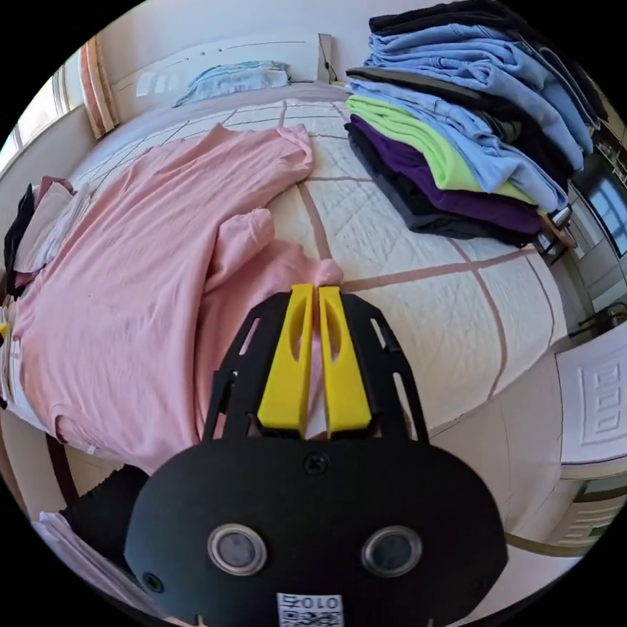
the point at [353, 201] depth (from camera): 9.7 inches.
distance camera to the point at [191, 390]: 5.6 inches.
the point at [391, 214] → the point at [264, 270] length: 7.5 inches.
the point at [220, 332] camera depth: 6.2 inches.
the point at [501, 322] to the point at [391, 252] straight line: 6.5 inches.
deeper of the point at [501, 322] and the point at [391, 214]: The point at [391, 214].
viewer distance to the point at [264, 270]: 7.0 inches.
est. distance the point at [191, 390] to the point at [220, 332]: 2.1 inches.
